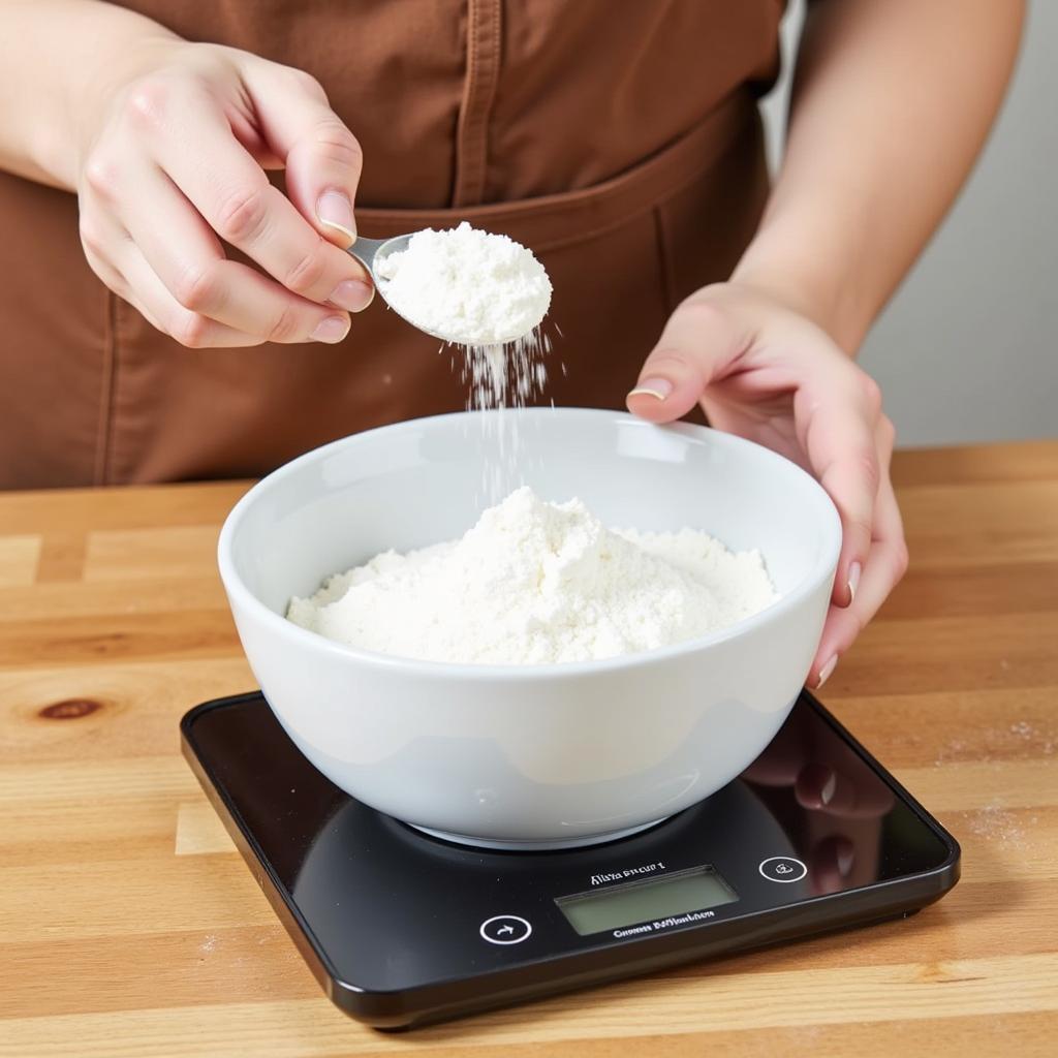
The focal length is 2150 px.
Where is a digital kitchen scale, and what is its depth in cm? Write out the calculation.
Pixel: (572, 899)
Edge pixels: (260, 878), (954, 863)
Size in pixels = sqrt((954 - 260)**2 + (878 - 863)**2) = 694 px
Real size ~ 20.9 cm
Depth = focal length * real size / size in pixels = 2150 * 20.9 / 694 = 64.7 cm
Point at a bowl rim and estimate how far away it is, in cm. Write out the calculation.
Pixel: (526, 670)
Edge pixels: (221, 577), (839, 542)
Size in pixels = sqrt((839 - 221)**2 + (577 - 542)**2) = 619 px
Real size ~ 18.4 cm
Depth = focal length * real size / size in pixels = 2150 * 18.4 / 619 = 63.9 cm
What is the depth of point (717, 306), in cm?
80.9
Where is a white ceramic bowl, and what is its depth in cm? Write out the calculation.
Pixel: (528, 713)
Edge pixels: (236, 620), (820, 628)
Size in pixels = sqrt((820 - 236)**2 + (628 - 620)**2) = 584 px
Real size ~ 17.6 cm
Depth = focal length * real size / size in pixels = 2150 * 17.6 / 584 = 64.8 cm
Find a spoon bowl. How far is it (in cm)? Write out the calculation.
Pixel: (384, 251)
Edge pixels: (356, 240), (504, 344)
Size in pixels = sqrt((504 - 356)**2 + (344 - 240)**2) = 181 px
Real size ~ 6.2 cm
Depth = focal length * real size / size in pixels = 2150 * 6.2 / 181 = 73.6 cm
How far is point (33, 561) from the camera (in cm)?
89.3
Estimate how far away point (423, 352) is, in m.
0.957
